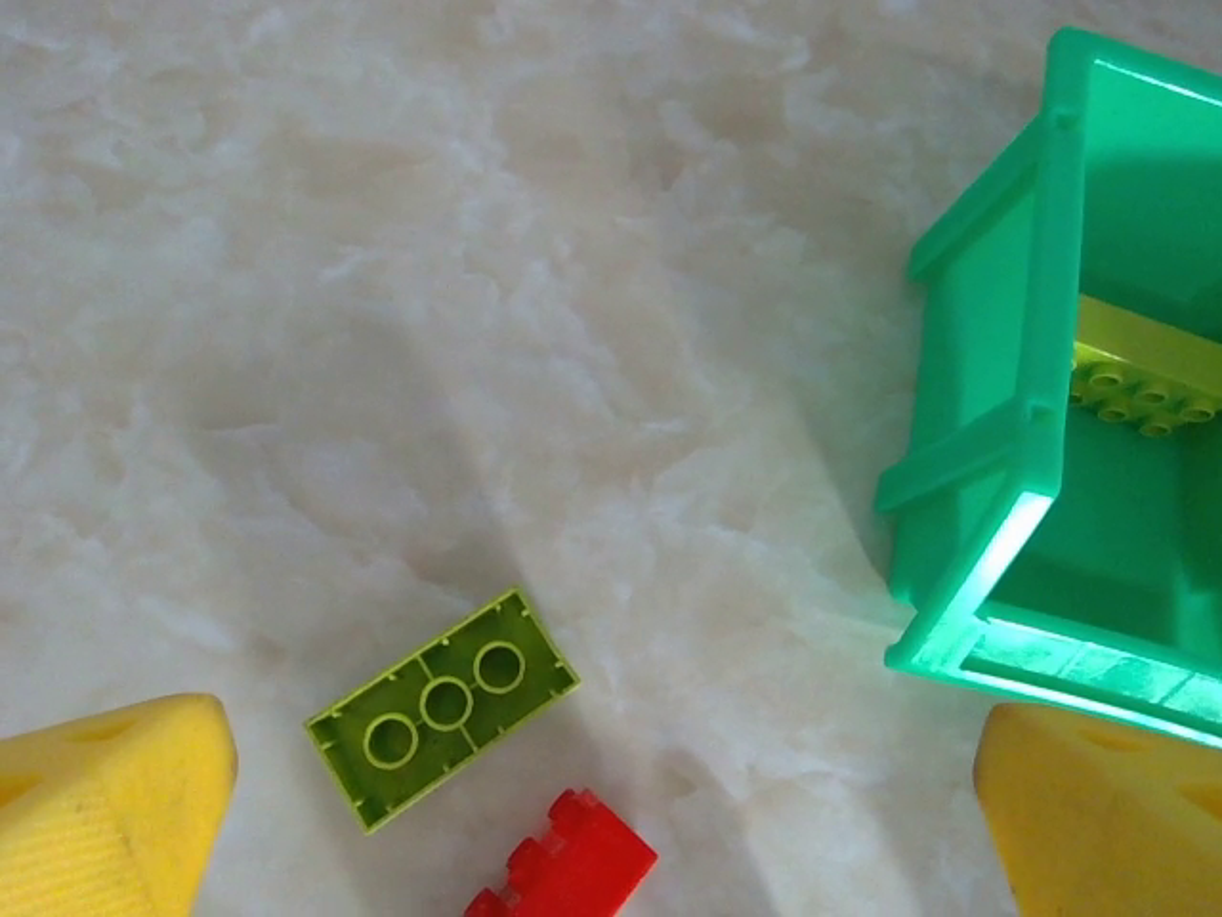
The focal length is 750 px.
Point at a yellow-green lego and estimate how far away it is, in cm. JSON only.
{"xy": [1148, 373], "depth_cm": 23.6}
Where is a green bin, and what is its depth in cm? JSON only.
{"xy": [1058, 562], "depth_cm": 24.6}
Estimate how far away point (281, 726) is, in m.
0.205
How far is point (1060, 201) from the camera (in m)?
0.192
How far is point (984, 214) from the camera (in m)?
0.229
